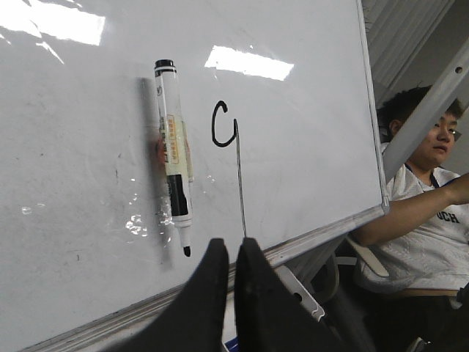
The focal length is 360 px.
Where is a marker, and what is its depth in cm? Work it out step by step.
Position in the image: (178, 166)
Edges: (163, 59), (190, 254)
Apparent size = √((190 − 163)² + (254 − 59)²) = 197 px
Physical size ≈ 14.5 cm
Distance from the camera = focal length × physical size ÷ apparent size = 360 × 14.5 ÷ 197 = 26.5 cm
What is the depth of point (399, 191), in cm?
95.7
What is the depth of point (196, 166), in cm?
29.7
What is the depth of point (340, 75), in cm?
53.6
